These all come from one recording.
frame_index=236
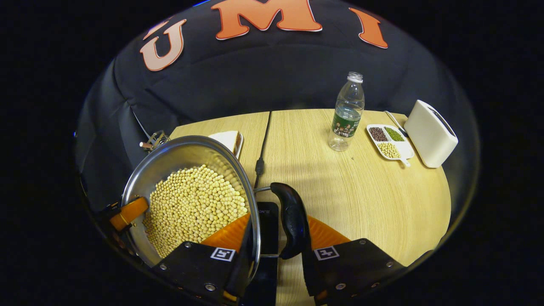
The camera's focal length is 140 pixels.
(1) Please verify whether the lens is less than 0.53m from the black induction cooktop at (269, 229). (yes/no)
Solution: Yes.
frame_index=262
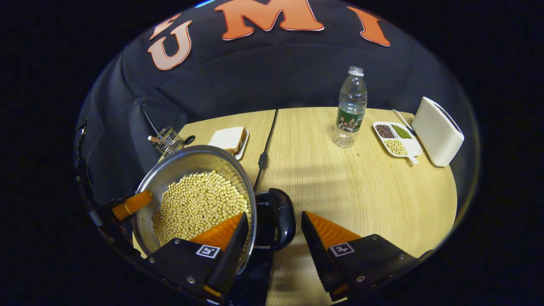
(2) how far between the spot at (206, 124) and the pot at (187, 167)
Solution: About 0.379m.
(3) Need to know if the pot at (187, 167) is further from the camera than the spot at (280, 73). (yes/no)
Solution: No.
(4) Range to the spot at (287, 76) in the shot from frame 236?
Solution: About 0.435m.
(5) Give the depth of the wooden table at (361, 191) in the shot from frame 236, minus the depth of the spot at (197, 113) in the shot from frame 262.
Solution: -0.376m.
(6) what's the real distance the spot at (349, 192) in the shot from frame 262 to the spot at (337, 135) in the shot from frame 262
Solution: About 0.159m.
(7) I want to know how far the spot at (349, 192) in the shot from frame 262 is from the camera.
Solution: About 0.244m.
